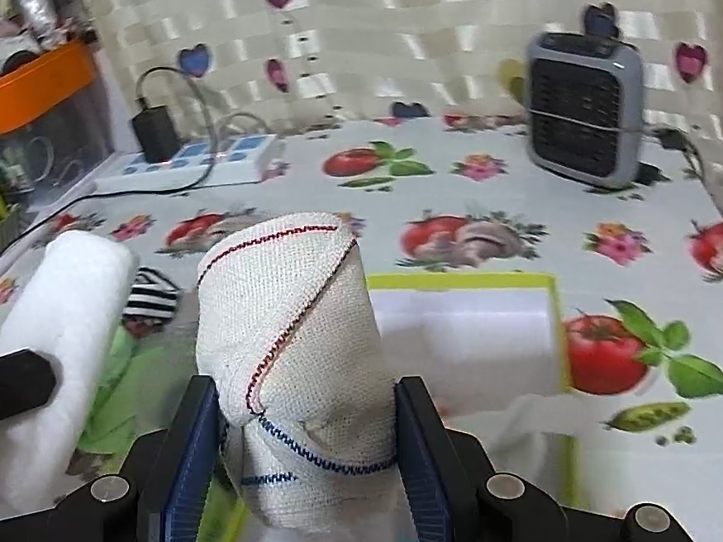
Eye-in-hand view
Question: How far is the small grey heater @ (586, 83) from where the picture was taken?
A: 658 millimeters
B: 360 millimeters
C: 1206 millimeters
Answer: B

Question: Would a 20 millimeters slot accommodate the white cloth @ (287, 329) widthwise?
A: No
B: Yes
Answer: A

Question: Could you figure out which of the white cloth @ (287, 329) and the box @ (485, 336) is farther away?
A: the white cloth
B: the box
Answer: B

